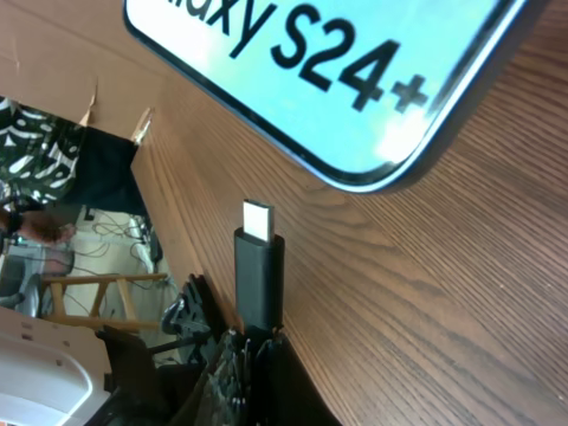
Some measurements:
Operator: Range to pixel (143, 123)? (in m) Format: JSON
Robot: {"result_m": 0.774}
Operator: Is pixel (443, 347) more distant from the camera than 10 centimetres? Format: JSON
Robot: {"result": true}
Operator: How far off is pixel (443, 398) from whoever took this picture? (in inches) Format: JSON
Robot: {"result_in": 10.1}
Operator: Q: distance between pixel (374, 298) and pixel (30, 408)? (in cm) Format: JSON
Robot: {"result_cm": 25.7}
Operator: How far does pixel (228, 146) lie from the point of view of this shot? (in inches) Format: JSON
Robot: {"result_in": 20.4}
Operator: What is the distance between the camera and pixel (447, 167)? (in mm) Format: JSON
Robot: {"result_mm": 286}
